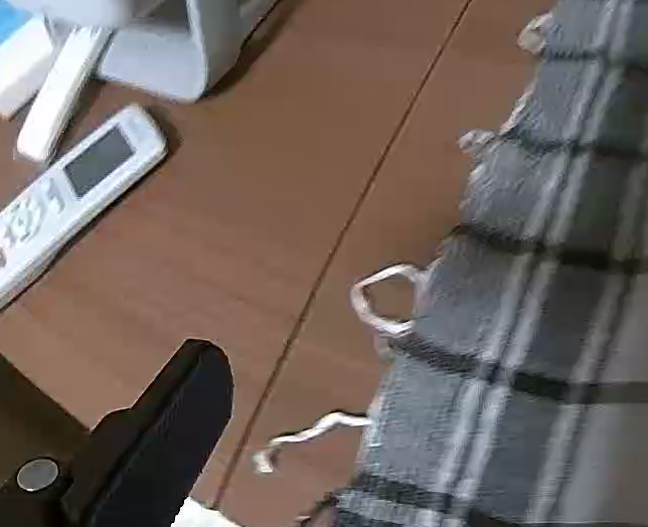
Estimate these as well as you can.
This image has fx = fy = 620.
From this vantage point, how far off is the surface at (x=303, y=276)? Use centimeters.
Roughly 27.4 cm
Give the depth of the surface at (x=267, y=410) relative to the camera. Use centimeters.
Roughly 25.2 cm
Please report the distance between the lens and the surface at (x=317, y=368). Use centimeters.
Roughly 25.2 cm
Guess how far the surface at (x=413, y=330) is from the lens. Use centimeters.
Roughly 24.1 cm
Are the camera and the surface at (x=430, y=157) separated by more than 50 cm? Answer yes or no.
No
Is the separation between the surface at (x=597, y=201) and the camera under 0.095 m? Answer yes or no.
No
